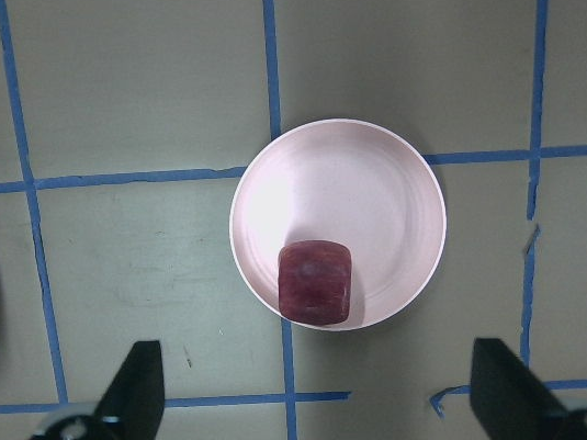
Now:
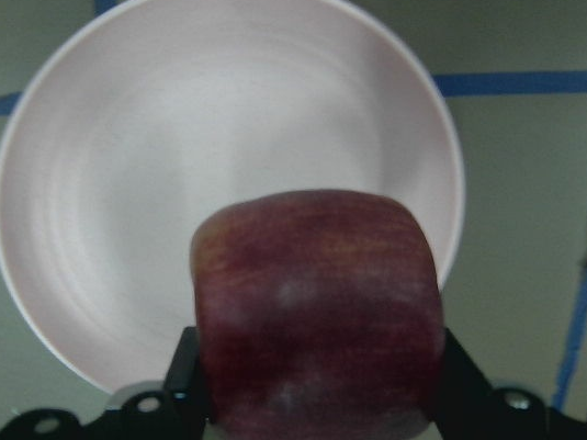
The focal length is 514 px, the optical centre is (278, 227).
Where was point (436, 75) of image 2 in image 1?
[431, 154]
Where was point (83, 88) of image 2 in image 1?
[268, 165]
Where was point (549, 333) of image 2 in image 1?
[509, 293]
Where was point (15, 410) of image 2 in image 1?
[216, 331]
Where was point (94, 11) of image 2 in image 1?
[272, 131]
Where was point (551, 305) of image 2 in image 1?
[508, 276]
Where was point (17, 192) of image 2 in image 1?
[236, 211]
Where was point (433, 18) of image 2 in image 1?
[428, 128]
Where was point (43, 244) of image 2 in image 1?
[243, 237]
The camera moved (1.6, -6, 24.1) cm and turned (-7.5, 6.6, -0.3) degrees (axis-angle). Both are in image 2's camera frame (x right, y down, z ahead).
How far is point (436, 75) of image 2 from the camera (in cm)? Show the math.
Same point in image 1: (431, 154)
Lens distortion: small
Corrected for the turn = (431, 154) rotated by (7.5, -6.6, 0.3) degrees = (372, 87)
Parallax in x = 372 - 436 = -64 px
Pixels from centre = 372 - 278 = 94 px
Depth = (focal length × move right - pixels from centre × move ahead) / parallax = (514 × 1.6 - 94 × 24.1) / (-64) = (822.4 - 2265.4) / (-64) = -1443 / (-64) = 22.5 cm
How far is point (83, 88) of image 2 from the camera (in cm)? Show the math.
Same point in image 1: (268, 165)
Lens distortion: small
Corrected for the turn = (268, 165) rotated by (7.5, -6.6, 0.3) degrees = (208, 94)
Parallax in x = 208 - 83 = 125 px
Pixels from centre = 208 - 278 = -70 px
Depth = (focal length × move right - pixels from centre × move ahead) / parallax = (514 × 1.6 - (-70) × 24.1) / 125 = (822.4 - (-1687)) / 125 = 2509.4 / 125 = 20.1 cm
